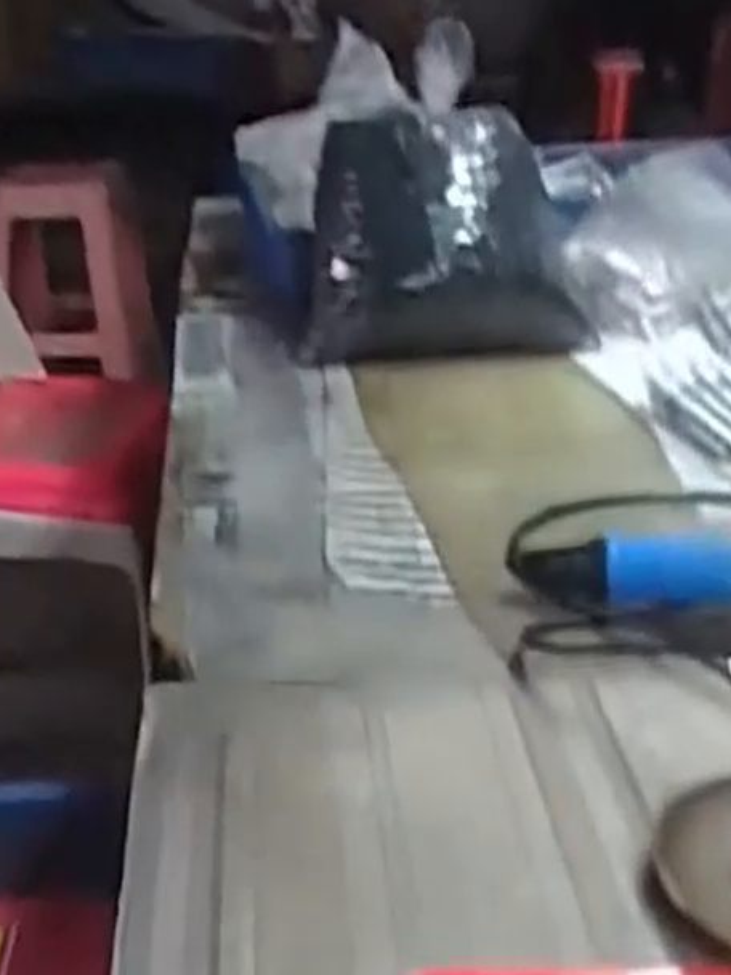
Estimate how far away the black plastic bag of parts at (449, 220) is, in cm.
110.8
